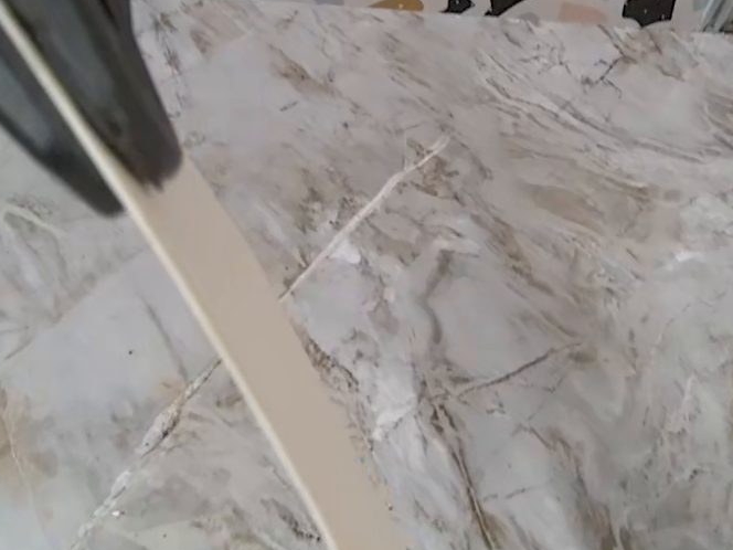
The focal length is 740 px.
Input: Depth estimate for the spot at pixel <227, 334>, please. Report lengths in mm.
Output: 82mm.
Input: Camera-to-spot at pixel <639, 498> range in mm?
Output: 385mm.
Input: How far into the scene is the spot at pixel <528, 462>, counting from the camera in mm?
Output: 391mm.
Input: Give me the range from the camera to the spot at pixel <539, 540>. Report lengths in mm.
Output: 364mm.
Input: What's the camera depth reading for the spot at pixel <575, 547> in mm?
Output: 364mm.
Input: Depth of the spot at pixel <420, 486> from the viewer in mm?
Output: 374mm.
Input: Tell me the distance from the camera to the spot at pixel <12, 399>. Report lengths in mm.
Output: 378mm.
Input: What is the direct line distance between the spot at pixel <639, 498> and the spot at pixel <539, 540> in mm?
Output: 64mm.
